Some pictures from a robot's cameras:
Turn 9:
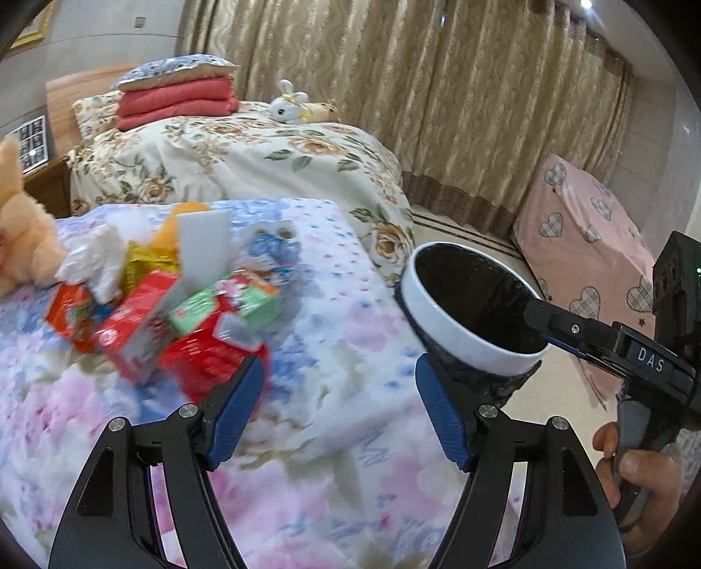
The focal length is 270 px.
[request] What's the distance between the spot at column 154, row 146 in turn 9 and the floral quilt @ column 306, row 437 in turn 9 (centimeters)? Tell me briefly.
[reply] Just about 101.0cm.
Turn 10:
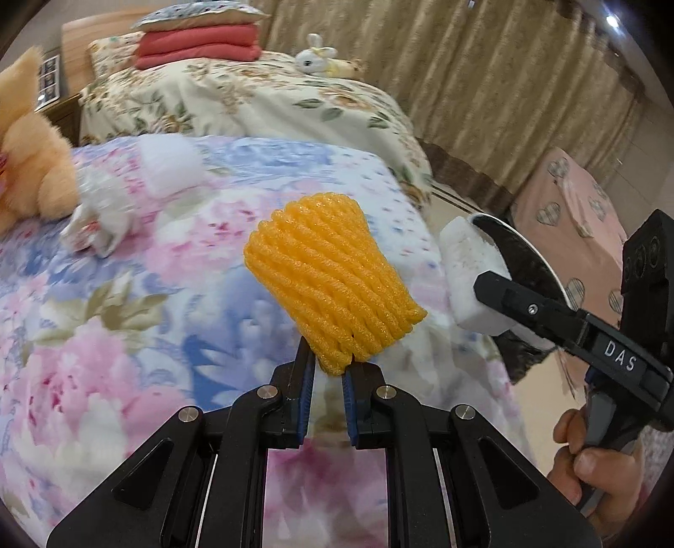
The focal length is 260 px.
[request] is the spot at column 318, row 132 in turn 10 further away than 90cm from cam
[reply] Nope.
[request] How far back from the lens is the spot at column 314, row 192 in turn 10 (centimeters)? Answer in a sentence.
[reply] It's about 27.2cm away.
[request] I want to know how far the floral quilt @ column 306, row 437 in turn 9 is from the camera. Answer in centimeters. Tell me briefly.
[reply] 15.5cm.
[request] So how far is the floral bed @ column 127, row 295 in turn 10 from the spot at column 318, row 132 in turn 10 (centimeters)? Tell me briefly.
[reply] Roughly 65.3cm.
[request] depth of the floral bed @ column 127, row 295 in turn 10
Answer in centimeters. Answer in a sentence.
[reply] The camera is 14.2cm from the floral bed @ column 127, row 295 in turn 10.
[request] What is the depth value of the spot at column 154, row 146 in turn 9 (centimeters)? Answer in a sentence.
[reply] I'd say 68.9cm.
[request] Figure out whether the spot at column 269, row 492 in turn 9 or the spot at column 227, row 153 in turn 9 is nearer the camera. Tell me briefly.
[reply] The spot at column 269, row 492 in turn 9, I think.
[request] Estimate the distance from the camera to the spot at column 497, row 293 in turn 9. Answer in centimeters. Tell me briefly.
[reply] About 34.9cm from the camera.
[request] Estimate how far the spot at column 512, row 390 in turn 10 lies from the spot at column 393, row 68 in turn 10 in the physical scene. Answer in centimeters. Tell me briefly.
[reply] Estimated: 181.8cm.
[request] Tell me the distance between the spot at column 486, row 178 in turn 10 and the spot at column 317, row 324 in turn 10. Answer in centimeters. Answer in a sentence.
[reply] The distance is about 206.4cm.
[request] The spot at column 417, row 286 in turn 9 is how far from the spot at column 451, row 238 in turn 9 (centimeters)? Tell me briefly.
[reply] Looks like 155.7cm.
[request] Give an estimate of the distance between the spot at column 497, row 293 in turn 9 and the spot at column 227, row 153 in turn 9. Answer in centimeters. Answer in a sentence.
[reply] It's about 77.9cm.
